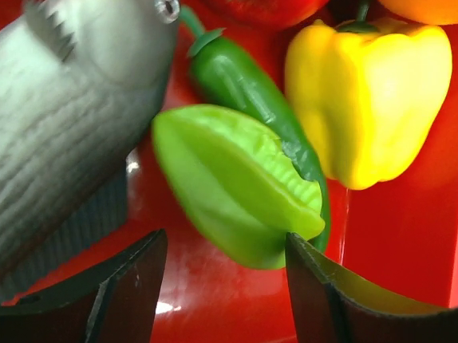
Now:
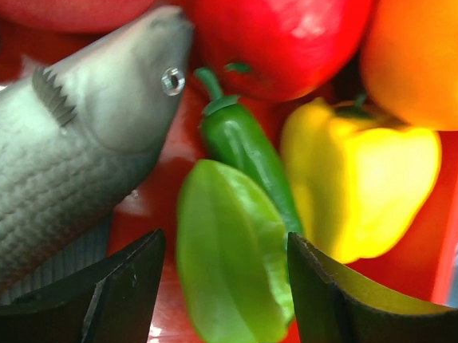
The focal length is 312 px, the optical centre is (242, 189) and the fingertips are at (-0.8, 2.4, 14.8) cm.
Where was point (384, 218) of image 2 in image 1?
[401, 132]
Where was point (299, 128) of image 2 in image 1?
[303, 50]
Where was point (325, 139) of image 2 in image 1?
[333, 55]
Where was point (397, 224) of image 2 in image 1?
[415, 138]
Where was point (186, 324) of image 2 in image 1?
[216, 272]
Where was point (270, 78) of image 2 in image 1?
out of view
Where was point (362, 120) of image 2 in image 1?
[369, 32]
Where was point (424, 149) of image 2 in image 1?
[438, 51]
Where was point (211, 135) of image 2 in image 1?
[203, 76]
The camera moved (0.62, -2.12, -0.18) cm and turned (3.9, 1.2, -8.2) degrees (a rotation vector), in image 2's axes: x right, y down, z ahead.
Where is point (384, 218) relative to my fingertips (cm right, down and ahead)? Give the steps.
Match in image 1: (401, 132)
Lens distortion: small
With the camera's turn undone = (401, 132) rotated by (-3.9, -1.2, 8.2) degrees = (397, 176)
Parallax in y = 176 − 218 = -42 px
Pixels from centre = 176 − 189 = -13 px
Depth = (focal length × move down − pixels from centre × move ahead) ÷ parallax = (312 × (-2.12) − (-13) × (-0.18)) ÷ (-42) = (-661.44 − 2.34) ÷ (-42) = -663.78 ÷ (-42) = 15.8 cm
Right of the camera = (x − centre x) × depth ÷ focal length = (384 − 242) × 15.8 ÷ 312 = 7.2 cm
Down from the camera = (y − centre y) × depth ÷ focal length = (218 − 189) × 15.8 ÷ 312 = 1.5 cm
From the fingertips = (right, down, depth) − fingertips = (7.2, 1.5, 15.8) − (-0.8, 2.4, 14.8) = (8.0, -0.9, 1.0) cm
Would the fingertips close on that exact spot? no
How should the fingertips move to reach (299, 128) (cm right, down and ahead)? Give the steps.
Match in image 1: (303, 50)
Lens distortion: small
With the camera's turn undone = (303, 50) rotated by (-3.9, -1.2, 8.2) degrees = (312, 84)
Parallax in y = 84 − 128 = -44 px
Pixels from centre = 84 − 189 = -105 px
Depth = (focal length × move down − pixels from centre × move ahead) ÷ parallax = (312 × (-2.12) − (-105) × (-0.18)) ÷ (-44) = (-661.44 − 18.9) ÷ (-44) = -680.34 ÷ (-44) = 15.5 cm
Right of the camera = (x − centre x) × depth ÷ focal length = (299 − 242) × 15.5 ÷ 312 = 2.8 cm
Down from the camera = (y − centre y) × depth ÷ focal length = (128 − 189) × 15.5 ÷ 312 = -3.0 cm
From the fingertips = (right, down, depth) − fingertips = (2.8, -3.0, 15.5) − (-0.8, 2.4, 14.8) = (3.6, -5.4, 0.7) cm
Would the fingertips close on that exact spot? no
